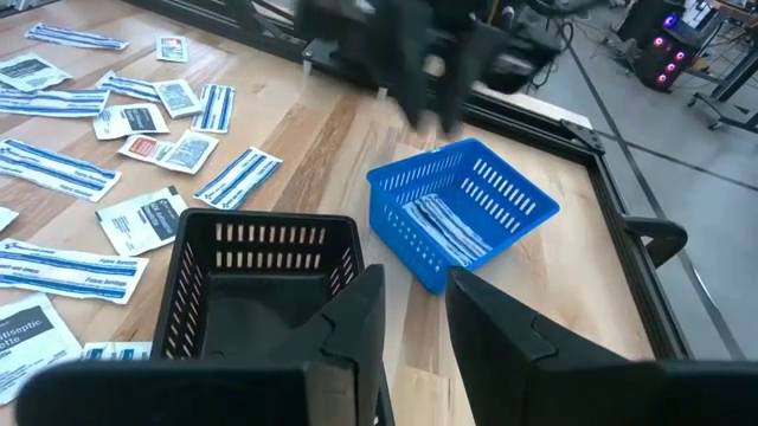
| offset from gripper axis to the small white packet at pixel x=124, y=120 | 9.9 in left, then 0.5 in up |
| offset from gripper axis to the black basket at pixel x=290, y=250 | 3.0 in left, then 2.6 in down |
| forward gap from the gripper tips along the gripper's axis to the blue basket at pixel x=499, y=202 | 10.8 in |
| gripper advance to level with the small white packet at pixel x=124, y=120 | 10.6 in |
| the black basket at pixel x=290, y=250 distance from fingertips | 7.2 in |
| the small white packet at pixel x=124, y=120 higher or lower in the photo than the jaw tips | higher |
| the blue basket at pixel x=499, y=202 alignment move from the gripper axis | 4.3 in right, then 2.8 in down |
